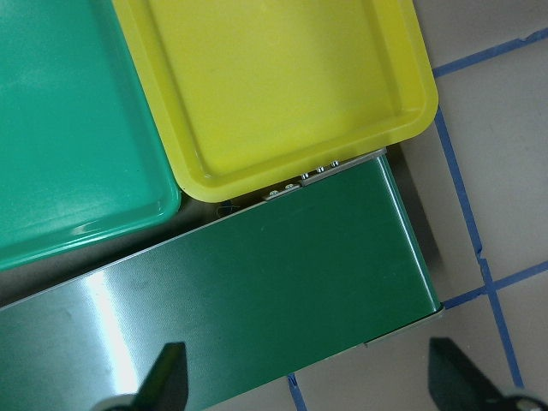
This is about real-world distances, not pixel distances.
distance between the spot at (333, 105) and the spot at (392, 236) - 14.6 cm
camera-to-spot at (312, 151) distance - 39.0 cm
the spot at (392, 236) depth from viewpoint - 35.1 cm
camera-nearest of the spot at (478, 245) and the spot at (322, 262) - The spot at (322, 262)
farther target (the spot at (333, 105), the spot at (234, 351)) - The spot at (333, 105)
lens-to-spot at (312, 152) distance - 38.7 cm
